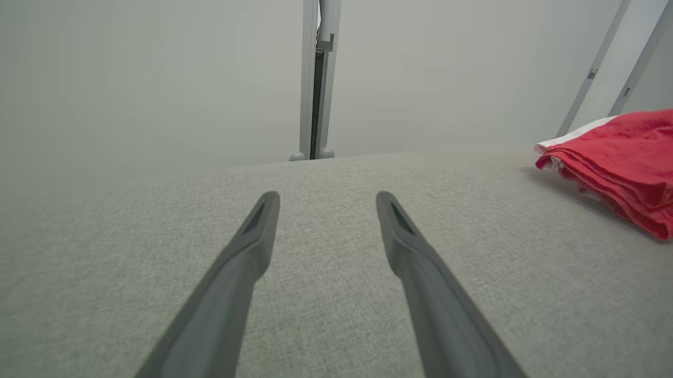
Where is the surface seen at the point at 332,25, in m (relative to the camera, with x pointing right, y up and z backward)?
(-0.008, 0.378, -0.545)

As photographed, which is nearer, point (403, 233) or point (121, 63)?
point (403, 233)

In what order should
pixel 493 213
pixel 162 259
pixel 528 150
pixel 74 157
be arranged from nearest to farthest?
pixel 162 259
pixel 493 213
pixel 528 150
pixel 74 157

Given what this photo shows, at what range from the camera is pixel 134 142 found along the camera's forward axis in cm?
52.6

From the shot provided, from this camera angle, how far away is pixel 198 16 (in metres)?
0.451

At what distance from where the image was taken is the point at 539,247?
208 mm

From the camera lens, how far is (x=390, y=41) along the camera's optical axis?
601mm

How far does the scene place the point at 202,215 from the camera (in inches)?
8.30

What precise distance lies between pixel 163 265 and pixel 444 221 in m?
0.221

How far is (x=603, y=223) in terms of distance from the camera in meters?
0.250

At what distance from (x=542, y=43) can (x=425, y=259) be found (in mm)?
1028

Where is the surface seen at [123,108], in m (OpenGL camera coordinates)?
(-0.421, 0.178, -0.487)

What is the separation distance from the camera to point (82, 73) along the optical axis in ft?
1.424

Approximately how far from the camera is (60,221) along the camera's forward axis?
0.193 metres

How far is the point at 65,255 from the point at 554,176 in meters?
0.524

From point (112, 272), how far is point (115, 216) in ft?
0.238

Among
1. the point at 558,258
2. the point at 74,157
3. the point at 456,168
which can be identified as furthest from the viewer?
the point at 74,157

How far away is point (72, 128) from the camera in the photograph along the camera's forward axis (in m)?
0.472

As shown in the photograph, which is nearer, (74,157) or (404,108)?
(74,157)

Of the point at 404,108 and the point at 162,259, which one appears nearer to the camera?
the point at 162,259

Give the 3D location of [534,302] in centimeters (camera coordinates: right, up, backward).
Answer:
(12.9, -6.7, -15.9)

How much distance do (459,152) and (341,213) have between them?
0.278 m

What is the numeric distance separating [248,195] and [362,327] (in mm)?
164
